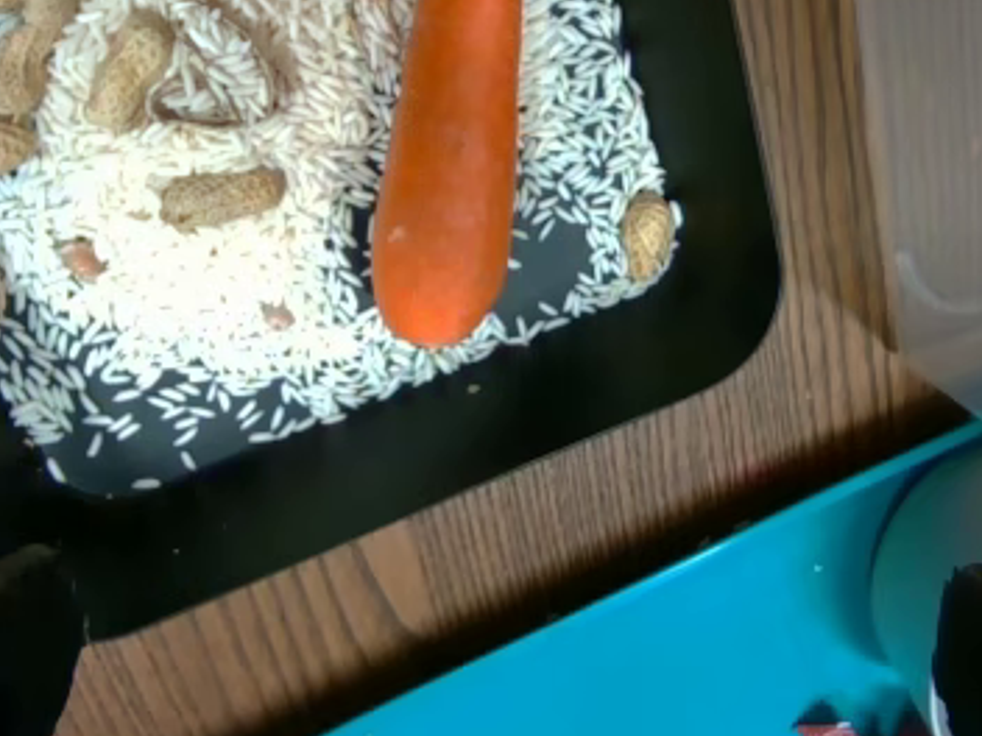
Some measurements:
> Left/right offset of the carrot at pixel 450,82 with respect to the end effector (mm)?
12 left
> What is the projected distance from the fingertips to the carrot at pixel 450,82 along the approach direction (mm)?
116
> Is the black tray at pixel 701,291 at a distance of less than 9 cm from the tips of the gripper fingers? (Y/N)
N
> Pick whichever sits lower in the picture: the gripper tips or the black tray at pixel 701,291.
the gripper tips
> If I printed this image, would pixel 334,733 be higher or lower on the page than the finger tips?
lower
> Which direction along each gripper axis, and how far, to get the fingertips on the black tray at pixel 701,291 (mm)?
49 right, then 33 down, then 136 forward
